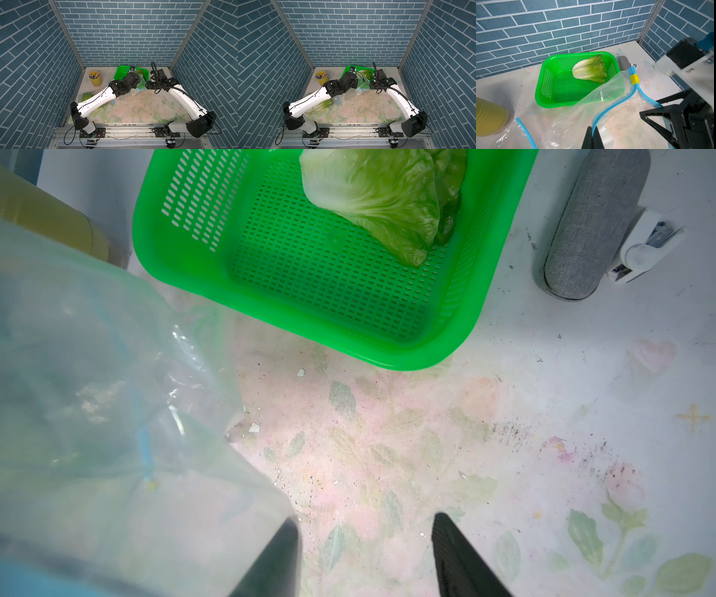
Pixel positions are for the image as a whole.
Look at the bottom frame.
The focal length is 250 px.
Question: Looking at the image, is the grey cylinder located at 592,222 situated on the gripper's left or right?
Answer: right

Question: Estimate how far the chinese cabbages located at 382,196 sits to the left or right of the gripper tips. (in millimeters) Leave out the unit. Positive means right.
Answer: +18

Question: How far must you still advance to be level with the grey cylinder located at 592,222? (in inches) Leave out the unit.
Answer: 9.0

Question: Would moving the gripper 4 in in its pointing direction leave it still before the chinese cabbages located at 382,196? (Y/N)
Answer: Y.

